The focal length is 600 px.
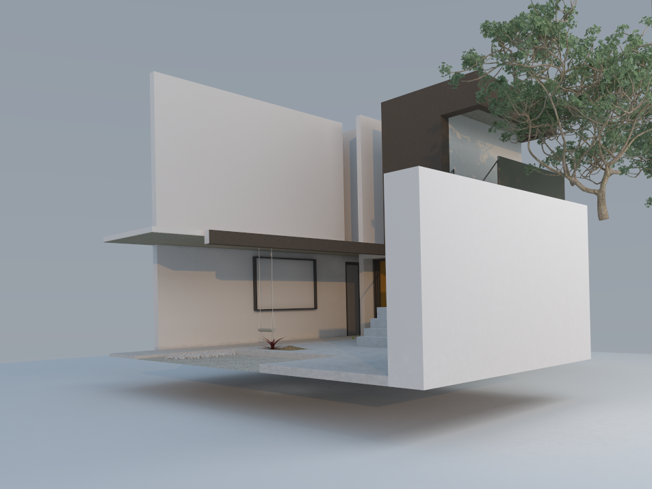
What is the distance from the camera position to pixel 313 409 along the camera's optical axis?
348 inches

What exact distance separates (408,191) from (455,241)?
0.84 m

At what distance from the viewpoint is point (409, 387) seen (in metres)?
6.35

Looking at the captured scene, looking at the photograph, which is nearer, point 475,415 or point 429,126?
point 475,415

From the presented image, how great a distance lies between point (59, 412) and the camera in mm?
9097

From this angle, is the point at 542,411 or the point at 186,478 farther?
the point at 542,411

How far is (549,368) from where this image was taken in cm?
1355

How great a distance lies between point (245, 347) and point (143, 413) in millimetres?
4016

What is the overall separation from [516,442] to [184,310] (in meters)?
8.29

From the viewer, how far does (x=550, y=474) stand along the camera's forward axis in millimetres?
5203

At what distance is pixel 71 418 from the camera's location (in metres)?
8.54

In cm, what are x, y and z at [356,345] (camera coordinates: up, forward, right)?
(-197, 1172, 59)

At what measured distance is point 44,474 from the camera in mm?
5578

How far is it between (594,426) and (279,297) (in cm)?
878

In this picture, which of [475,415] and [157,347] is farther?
[157,347]

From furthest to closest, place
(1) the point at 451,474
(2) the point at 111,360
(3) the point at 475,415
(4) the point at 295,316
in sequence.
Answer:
(2) the point at 111,360, (4) the point at 295,316, (3) the point at 475,415, (1) the point at 451,474

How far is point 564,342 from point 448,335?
2.87 m

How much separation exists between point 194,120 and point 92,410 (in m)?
6.87

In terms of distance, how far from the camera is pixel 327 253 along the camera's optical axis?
1560 centimetres

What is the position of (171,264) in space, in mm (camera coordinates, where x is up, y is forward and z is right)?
(-423, 12802, -3265)

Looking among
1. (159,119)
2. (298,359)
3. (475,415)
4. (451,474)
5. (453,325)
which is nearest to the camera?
(451,474)

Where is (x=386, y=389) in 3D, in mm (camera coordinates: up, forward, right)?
(-2620, 10740, 1091)

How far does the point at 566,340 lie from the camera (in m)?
8.57
